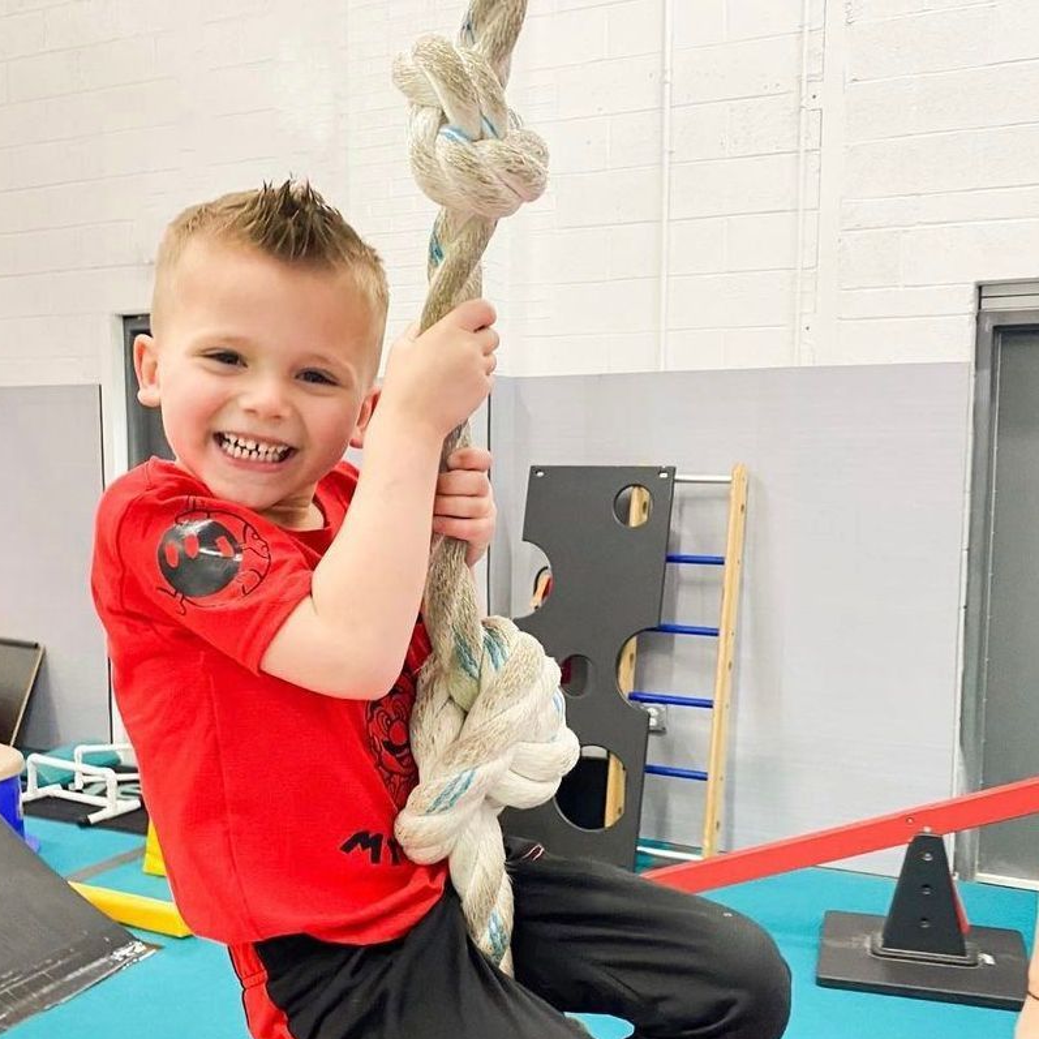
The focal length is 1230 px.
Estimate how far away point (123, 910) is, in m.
3.516
